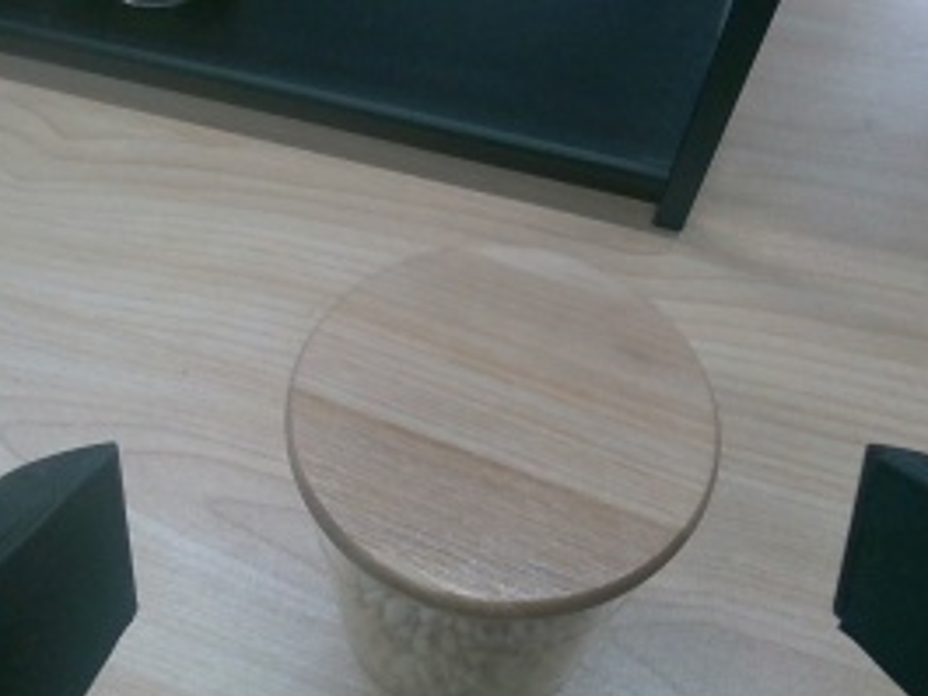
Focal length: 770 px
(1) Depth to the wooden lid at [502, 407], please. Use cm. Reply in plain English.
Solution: It's 11.8 cm away.
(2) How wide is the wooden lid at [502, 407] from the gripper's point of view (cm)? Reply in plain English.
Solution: It's about 6.4 cm across.
